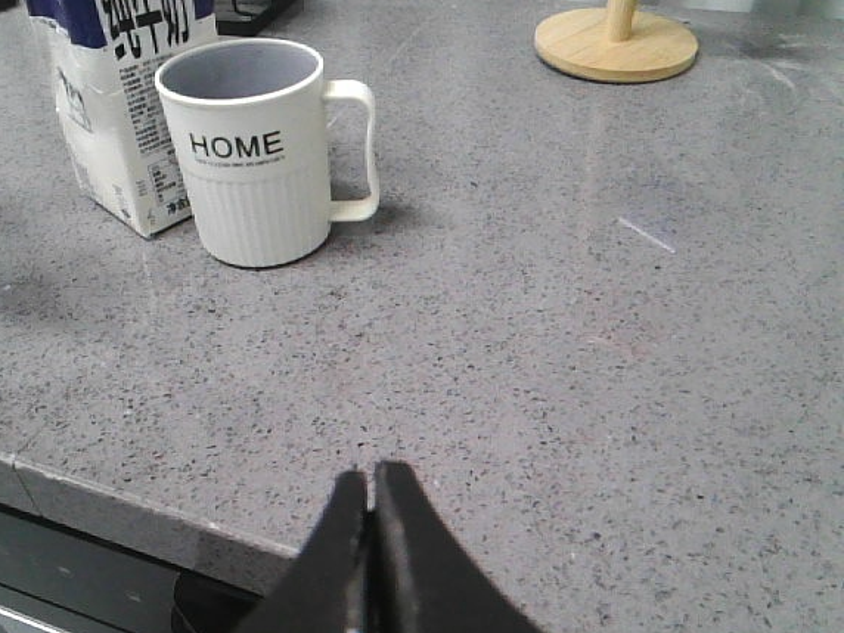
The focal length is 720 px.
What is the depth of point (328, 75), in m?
0.59
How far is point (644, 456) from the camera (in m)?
0.29
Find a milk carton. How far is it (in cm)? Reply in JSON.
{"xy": [108, 36], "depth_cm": 34.8}
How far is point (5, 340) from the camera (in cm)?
35.9
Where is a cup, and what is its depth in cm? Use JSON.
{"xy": [245, 102], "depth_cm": 32.8}
